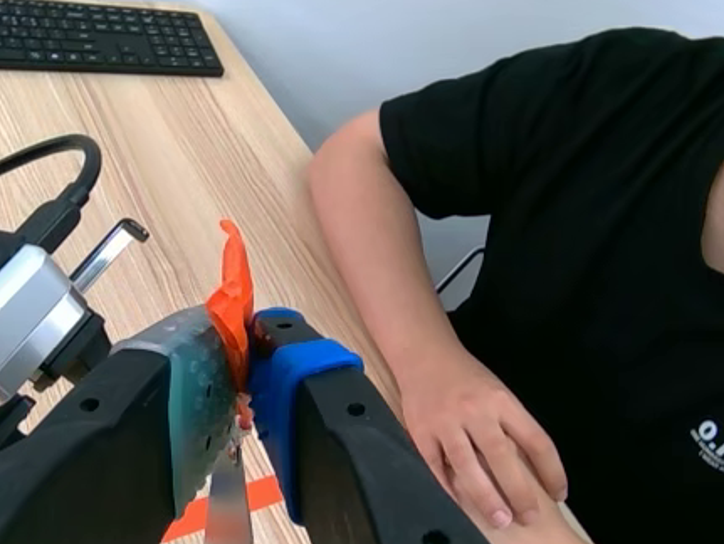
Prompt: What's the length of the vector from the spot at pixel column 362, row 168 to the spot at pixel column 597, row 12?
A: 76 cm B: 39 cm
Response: B: 39 cm

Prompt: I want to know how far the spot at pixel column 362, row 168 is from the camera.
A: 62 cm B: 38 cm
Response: A: 62 cm

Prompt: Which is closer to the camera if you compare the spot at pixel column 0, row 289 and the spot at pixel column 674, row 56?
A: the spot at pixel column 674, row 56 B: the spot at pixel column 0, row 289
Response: B: the spot at pixel column 0, row 289

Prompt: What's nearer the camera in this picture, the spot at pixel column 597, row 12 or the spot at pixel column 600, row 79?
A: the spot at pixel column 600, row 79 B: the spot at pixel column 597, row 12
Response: A: the spot at pixel column 600, row 79

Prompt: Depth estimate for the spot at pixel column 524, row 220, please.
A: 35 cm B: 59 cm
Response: B: 59 cm

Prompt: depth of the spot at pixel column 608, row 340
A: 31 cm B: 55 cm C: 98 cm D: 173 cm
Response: B: 55 cm

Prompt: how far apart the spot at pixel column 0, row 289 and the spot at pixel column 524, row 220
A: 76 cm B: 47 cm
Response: B: 47 cm

